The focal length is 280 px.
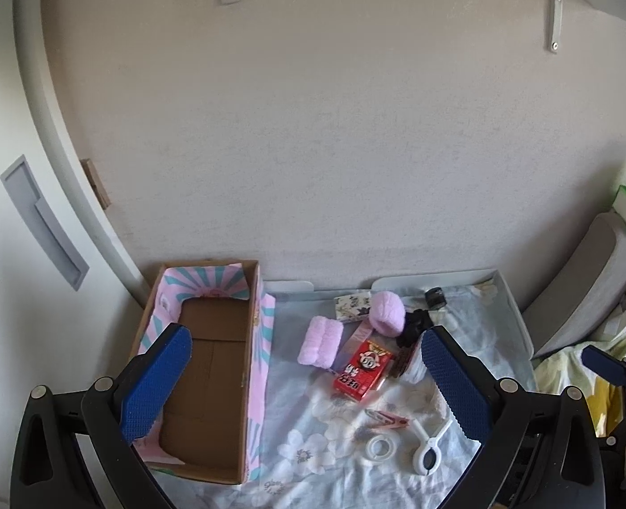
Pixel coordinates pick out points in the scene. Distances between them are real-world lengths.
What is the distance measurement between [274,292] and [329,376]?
0.19m

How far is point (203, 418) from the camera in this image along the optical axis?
0.36m

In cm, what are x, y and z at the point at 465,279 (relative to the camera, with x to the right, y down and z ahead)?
(33.3, 5.2, 53.4)

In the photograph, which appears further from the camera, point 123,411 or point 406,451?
point 406,451

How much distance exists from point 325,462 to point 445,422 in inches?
7.84

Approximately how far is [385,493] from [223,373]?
325 millimetres

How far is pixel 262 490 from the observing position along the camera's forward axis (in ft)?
0.93

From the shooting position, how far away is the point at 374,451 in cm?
31.7

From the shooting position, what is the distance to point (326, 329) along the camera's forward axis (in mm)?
451

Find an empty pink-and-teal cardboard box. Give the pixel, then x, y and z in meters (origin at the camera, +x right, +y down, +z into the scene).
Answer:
(208, 368), at (-0.181, 0.197, 0.423)

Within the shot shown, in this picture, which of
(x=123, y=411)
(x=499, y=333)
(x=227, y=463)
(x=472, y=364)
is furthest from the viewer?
(x=499, y=333)

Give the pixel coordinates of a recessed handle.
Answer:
(42, 221)

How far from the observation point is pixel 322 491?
0.28 metres

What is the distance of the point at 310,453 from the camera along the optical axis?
327 mm

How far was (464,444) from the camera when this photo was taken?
0.30m

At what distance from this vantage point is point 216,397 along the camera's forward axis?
0.39m

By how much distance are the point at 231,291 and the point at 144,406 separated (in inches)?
18.36

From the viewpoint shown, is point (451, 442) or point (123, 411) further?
point (451, 442)

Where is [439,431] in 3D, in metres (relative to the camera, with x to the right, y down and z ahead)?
(0.201, 0.274, 0.331)
